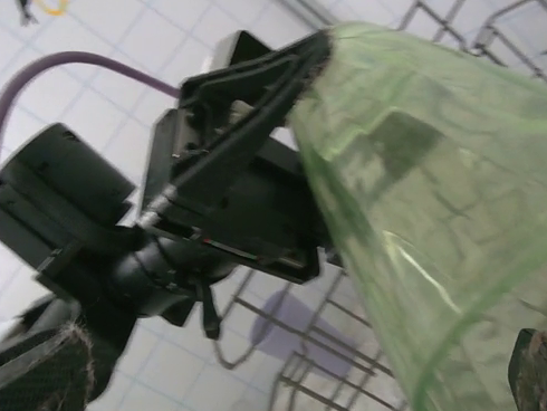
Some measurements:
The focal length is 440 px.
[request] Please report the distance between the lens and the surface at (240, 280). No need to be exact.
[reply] 75 cm
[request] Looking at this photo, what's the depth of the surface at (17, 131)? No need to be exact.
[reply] 65 cm
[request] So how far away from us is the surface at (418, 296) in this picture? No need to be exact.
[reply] 9 cm
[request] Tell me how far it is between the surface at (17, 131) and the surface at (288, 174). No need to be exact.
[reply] 59 cm
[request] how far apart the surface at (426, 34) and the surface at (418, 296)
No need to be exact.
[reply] 67 cm
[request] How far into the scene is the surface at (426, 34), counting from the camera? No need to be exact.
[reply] 65 cm
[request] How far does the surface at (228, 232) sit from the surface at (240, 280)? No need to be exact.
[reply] 57 cm
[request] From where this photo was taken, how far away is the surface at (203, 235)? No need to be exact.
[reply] 19 cm
